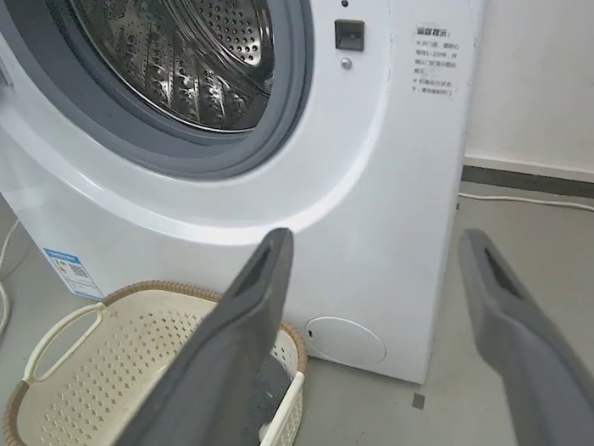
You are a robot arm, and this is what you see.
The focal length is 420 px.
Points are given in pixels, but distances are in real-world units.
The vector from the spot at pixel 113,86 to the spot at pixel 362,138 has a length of 0.349m.
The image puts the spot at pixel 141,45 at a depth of 0.576m.
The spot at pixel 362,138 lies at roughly 0.386m from the camera.
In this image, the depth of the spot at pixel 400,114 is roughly 0.340m.
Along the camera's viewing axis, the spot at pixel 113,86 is 0.569m out.
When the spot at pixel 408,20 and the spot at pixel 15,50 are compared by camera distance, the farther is the spot at pixel 15,50.
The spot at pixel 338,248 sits 0.456m from the camera.
